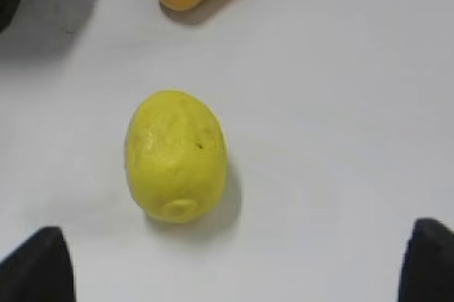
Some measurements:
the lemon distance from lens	14 inches
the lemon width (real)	2 inches
